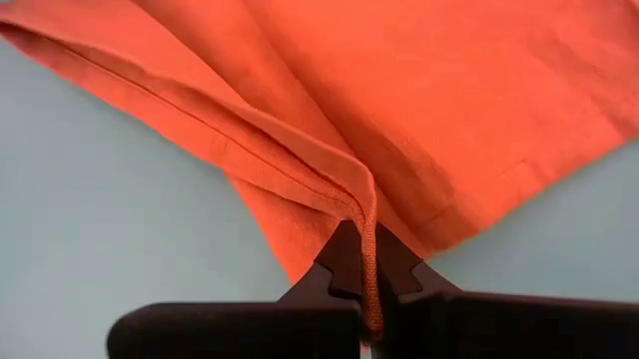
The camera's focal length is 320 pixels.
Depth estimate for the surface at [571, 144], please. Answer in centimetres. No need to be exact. 15 cm
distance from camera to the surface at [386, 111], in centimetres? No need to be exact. 16 cm
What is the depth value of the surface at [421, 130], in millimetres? 154 mm
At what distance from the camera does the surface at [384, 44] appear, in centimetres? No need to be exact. 17 cm
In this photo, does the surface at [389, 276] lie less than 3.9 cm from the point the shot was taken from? no
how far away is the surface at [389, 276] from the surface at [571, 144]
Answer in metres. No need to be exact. 0.14 m
